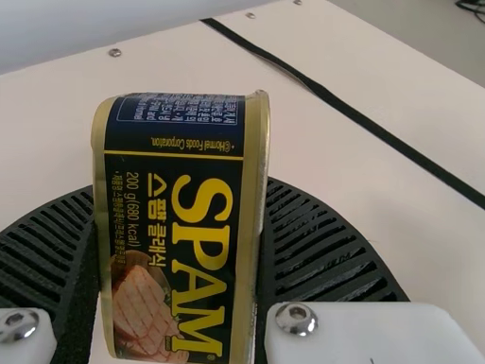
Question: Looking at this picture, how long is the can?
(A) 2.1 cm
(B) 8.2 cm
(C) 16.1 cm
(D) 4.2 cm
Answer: B

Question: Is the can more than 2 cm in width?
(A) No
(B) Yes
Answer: B

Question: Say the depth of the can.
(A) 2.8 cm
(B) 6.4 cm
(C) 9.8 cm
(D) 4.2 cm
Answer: C

